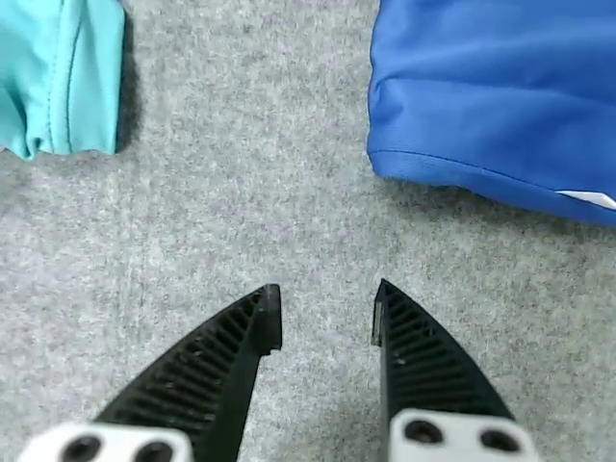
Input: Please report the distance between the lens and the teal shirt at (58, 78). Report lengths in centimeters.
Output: about 18.0cm
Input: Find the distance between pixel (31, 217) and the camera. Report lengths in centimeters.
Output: about 20.9cm
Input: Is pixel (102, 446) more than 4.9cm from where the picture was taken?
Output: yes
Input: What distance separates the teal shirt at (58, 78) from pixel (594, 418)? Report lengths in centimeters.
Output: about 29.3cm
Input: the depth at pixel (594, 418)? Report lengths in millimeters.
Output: about 216mm
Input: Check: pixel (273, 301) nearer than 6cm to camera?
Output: no
